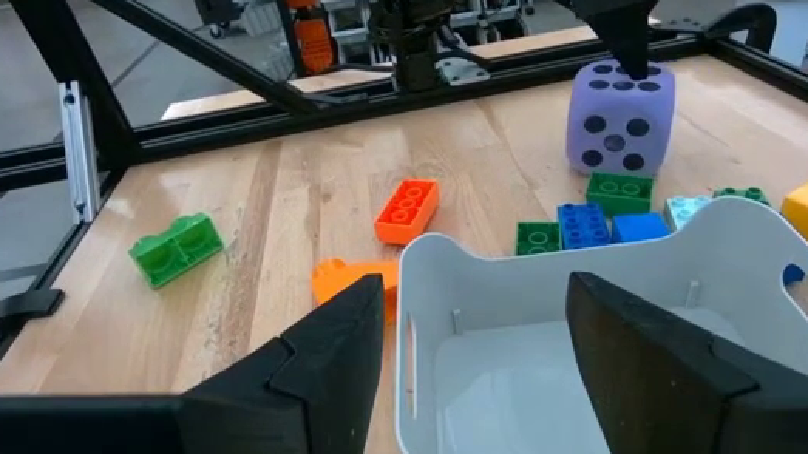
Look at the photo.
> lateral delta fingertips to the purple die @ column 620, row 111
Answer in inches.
Roughly 5.4 in right for the purple die @ column 620, row 111.
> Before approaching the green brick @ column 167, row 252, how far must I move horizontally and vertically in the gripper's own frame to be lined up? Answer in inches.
In the gripper's frame, pointing the fingers straight at the green brick @ column 167, row 252 calls for a shift of 8.5 in left and 4.6 in down.
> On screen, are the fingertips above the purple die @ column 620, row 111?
No.
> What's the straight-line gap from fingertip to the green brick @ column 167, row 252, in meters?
0.358 m from the fingertips.
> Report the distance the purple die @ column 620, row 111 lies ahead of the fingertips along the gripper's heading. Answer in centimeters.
About 28.9 cm along the axis.
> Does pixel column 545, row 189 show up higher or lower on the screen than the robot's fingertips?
Pixel column 545, row 189 is higher in the camera image.
